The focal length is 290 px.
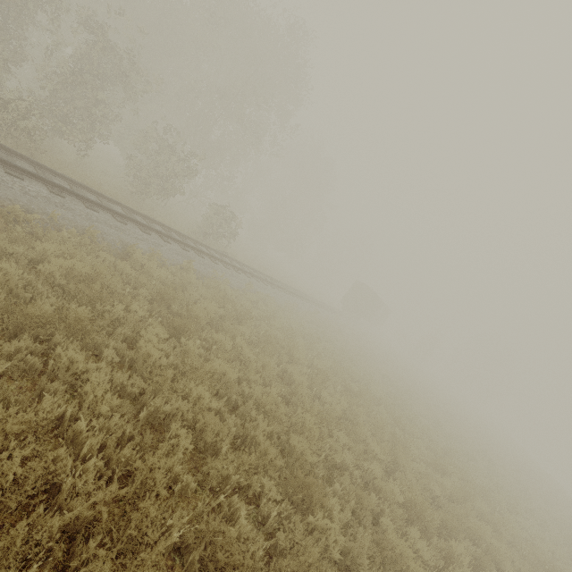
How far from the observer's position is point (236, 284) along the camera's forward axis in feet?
47.0

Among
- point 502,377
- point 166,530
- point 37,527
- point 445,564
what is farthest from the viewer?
point 502,377

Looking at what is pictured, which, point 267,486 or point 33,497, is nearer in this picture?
point 33,497

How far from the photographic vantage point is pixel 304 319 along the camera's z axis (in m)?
18.0

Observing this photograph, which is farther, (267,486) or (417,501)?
(417,501)

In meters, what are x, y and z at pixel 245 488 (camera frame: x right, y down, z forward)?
(-0.63, 3.12, 4.41)

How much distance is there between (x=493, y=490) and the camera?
12.2m

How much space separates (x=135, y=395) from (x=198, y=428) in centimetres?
123

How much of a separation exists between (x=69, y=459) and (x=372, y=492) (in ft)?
19.4

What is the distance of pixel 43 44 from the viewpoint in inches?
727

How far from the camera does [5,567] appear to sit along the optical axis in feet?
7.57

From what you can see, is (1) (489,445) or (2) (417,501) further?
(1) (489,445)

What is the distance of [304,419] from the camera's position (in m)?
7.06

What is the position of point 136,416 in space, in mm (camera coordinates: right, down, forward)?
(-2323, 2032, 4438)

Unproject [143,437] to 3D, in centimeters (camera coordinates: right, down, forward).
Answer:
(-210, 223, 421)

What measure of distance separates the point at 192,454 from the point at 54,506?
1.98 meters

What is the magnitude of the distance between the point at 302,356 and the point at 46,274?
761cm

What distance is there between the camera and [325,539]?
4.30 m

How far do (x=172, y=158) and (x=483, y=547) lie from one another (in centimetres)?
1968

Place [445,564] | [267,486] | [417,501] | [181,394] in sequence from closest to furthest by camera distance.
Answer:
[267,486] < [181,394] < [445,564] < [417,501]

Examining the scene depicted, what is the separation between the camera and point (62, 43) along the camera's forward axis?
471 inches
